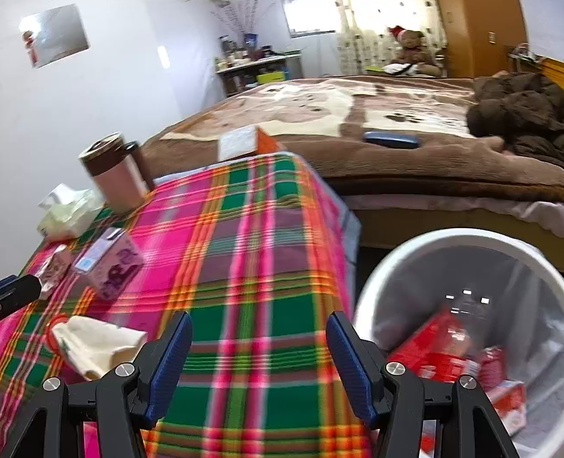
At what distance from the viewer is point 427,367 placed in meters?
0.190

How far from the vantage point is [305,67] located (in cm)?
233.1

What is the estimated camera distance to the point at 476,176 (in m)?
0.434

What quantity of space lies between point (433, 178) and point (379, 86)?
1.079 meters

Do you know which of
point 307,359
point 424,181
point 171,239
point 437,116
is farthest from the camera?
point 437,116

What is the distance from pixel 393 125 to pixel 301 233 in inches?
24.68

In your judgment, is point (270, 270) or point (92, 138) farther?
point (92, 138)

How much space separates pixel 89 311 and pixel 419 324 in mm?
376

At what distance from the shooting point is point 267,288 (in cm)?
22.7

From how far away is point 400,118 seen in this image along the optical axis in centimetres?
77.1

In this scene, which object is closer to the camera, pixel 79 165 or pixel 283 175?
pixel 283 175

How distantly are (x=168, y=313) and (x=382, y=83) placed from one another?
1619 millimetres

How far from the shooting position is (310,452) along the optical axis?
11.5 cm

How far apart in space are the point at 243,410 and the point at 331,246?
0.620 feet

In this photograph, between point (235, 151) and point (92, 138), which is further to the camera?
point (92, 138)

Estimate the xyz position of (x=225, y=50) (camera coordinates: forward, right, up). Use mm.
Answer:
(2243, -515, 1844)

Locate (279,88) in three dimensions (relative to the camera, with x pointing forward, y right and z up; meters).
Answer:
(1.501, 0.000, 0.877)

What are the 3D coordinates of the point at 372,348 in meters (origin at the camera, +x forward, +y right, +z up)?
(0.087, 0.034, -0.043)

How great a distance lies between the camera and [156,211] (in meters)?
0.387

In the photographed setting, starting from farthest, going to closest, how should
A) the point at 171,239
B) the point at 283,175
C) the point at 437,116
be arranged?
the point at 437,116, the point at 283,175, the point at 171,239

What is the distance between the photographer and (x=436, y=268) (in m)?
0.239

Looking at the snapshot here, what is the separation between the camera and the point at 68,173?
106.9 centimetres

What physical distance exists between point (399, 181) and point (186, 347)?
1.652 feet
